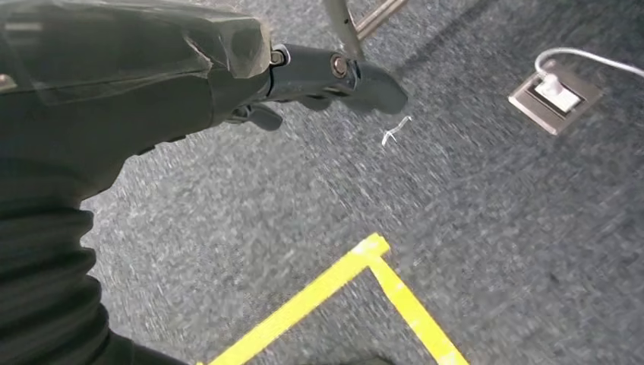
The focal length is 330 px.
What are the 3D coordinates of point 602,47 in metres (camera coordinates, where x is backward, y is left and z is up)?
(-0.543, -0.469, 0.222)

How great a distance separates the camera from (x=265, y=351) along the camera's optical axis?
63.0 cm

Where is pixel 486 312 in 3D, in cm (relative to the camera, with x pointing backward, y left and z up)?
(-53.5, -27.0, -21.9)

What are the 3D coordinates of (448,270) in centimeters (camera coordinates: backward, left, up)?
(-56.1, -21.6, -15.5)

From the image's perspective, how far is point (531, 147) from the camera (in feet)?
1.806

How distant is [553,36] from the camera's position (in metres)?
0.565

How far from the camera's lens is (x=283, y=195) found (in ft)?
2.181

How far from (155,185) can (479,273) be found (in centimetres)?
70.0

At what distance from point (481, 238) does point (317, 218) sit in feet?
0.963

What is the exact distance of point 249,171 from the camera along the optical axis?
694 millimetres

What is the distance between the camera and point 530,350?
511 millimetres

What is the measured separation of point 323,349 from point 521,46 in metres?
0.652

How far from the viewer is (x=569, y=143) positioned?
53.5 cm

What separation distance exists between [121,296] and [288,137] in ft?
1.743

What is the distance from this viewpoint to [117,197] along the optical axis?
0.786m

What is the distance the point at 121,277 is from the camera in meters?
0.748

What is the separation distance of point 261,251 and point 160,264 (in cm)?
24.9

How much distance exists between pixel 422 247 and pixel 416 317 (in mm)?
120
